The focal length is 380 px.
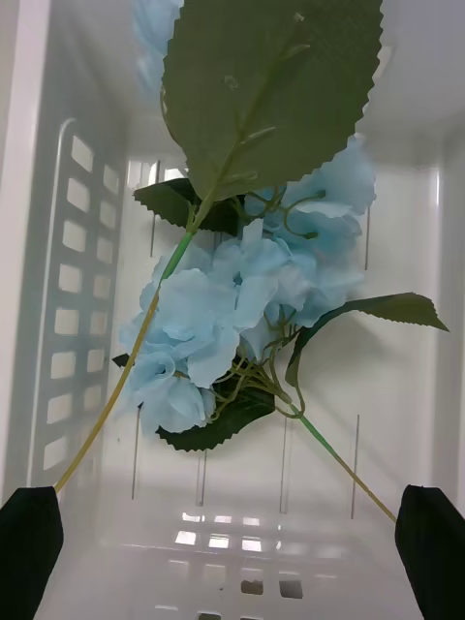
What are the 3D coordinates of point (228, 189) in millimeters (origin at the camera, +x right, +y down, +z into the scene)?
(-1, -61, 192)

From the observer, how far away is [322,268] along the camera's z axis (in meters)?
0.25

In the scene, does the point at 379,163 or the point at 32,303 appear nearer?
the point at 32,303

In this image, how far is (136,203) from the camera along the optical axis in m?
0.29

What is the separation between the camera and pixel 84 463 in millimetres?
259

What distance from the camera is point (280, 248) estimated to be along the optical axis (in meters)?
0.21

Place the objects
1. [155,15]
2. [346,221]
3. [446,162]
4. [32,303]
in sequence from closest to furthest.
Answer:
[155,15] < [32,303] < [346,221] < [446,162]

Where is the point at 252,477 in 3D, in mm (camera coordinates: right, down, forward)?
(16, 120, 272)

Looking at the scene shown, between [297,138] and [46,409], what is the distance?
19.1 centimetres

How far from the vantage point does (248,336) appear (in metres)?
0.21

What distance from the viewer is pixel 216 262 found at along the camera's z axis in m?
0.20

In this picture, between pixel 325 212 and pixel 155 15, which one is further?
pixel 325 212

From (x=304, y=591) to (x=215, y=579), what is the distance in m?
0.06

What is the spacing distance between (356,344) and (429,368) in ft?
0.18

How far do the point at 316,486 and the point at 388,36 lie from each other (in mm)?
281

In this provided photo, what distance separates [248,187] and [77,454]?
0.641 ft

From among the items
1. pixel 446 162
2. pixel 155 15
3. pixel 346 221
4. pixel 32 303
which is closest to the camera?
pixel 155 15

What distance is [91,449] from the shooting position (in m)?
0.27

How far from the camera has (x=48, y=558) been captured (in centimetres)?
9.1

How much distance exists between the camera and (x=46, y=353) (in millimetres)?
204

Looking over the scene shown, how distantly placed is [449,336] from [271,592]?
20.4 cm

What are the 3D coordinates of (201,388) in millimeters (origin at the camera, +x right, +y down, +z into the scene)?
(-17, 46, 223)
